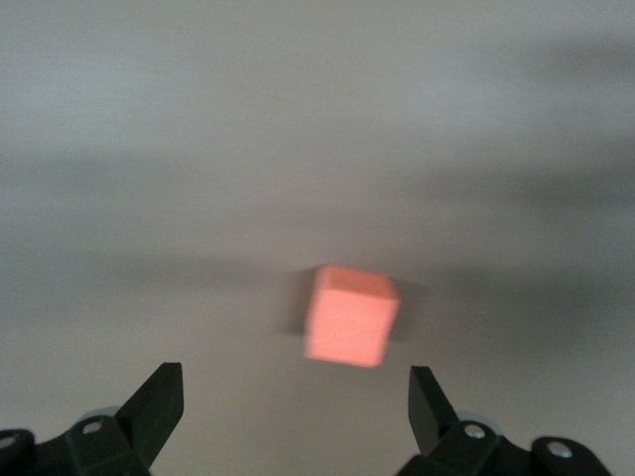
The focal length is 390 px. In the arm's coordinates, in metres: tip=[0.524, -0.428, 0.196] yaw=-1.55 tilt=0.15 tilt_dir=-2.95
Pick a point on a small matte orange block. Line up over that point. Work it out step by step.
Small matte orange block: at (353, 307)
Spot straight below the gripper: (303, 258)
Gap right in the image ≈ 0.040 m
Gap up in the image ≈ -0.027 m
Image right, in the arm's axes = (cos(yaw), sin(yaw)) = (cos(-1.55), sin(-1.55)) = (0.021, -1.000)
Image up, in the arm's axes = (-sin(yaw), cos(yaw)) = (1.000, 0.021)
Move = gap right * image right + gap up * image up = 0.040 * (0.021, -1.000) + (-0.027) * (1.000, 0.021) = (-0.026, -0.041) m
Goal = tip + move = (0.524, -0.428) + (-0.026, -0.041) = (0.498, -0.469) m
Distance to move = sqrt((-0.026)^2 + (-0.041)^2) = 0.049 m
Lined up before moving (within 0.02 m)? 0.049 >= 0.02, so no
